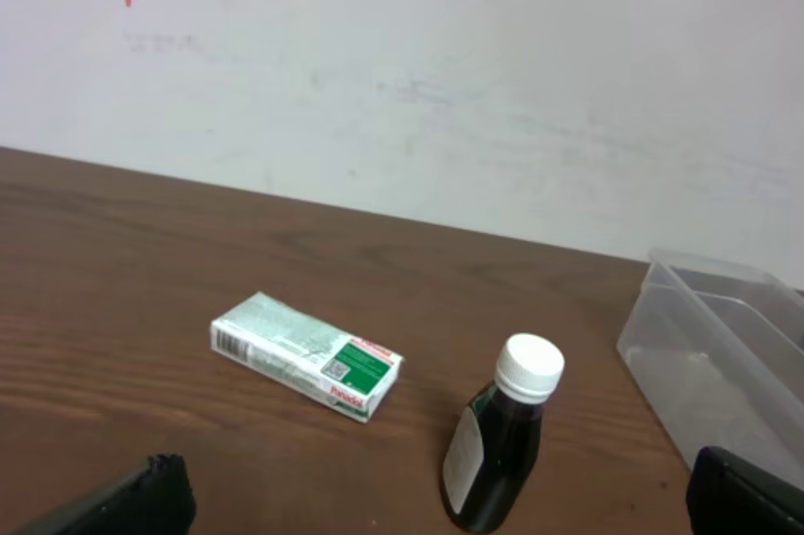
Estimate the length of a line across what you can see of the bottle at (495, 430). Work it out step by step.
Real size ≈ 4.2 cm
Edges: (462, 417), (537, 447)
Apparent size = √((537 − 462)² + (447 − 417)²) = 81 px
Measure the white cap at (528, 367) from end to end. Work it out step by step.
Real size ≈ 3.2 cm
Edges: (516, 400), (540, 338)
Apparent size = √((540 − 516)² + (400 − 338)²) = 66 px
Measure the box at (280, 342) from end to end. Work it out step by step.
Real size ≈ 12.3 cm
Edges: (222, 316), (387, 391)
Apparent size = √((387 − 222)² + (391 − 316)²) = 181 px
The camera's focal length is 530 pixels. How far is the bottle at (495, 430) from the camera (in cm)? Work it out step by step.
Depth = focal length × real size ÷ apparent size = 530 × 4.2 ÷ 81 = 27.5 cm
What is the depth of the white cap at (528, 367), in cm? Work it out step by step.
Depth = focal length × real size ÷ apparent size = 530 × 3.2 ÷ 66 = 25.7 cm
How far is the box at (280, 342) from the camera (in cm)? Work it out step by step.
Depth = focal length × real size ÷ apparent size = 530 × 12.3 ÷ 181 = 36.0 cm
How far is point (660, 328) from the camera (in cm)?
41.7
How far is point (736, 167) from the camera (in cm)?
63.2
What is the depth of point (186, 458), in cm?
28.6
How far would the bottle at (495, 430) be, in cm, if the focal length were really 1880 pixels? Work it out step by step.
Depth = focal length × real size ÷ apparent size = 1880 × 4.2 ÷ 81 = 97.5 cm
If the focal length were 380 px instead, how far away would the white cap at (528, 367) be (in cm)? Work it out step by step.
Depth = focal length × real size ÷ apparent size = 380 × 3.2 ÷ 66 = 18.4 cm
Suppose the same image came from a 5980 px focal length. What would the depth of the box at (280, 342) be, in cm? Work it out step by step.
Depth = focal length × real size ÷ apparent size = 5980 × 12.3 ÷ 181 = 406.4 cm
